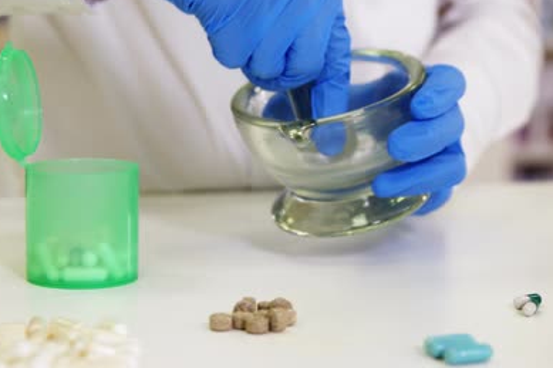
- How long is the green plastic pill bottle at column 66, row 192, measured along its longest visible side (inches)? Reply in plain English.
- The true length of the green plastic pill bottle at column 66, row 192, not its pixel size, is 4.7 in.
- real length of the blue-green capsule at column 447, row 343 (inches)? Reply in plain English.
- Based on the photo, the length of the blue-green capsule at column 447, row 343 is estimated at 0.8 in.
- Not the length, the width: how wide is the blue-green capsule at column 447, row 343 (inches)? Reply in plain English.
- To fit around the blue-green capsule at column 447, row 343, the fingers should spread 0.3 in.
- Across, is the green plastic pill bottle at column 66, row 192 bigger than 4 in?
- nope
- Give your best guess for how wide the glass mortar at column 343, row 152 is. In inches, please. Reply in plain English.
- The real width of the glass mortar at column 343, row 152 is roughly 4.1 in.
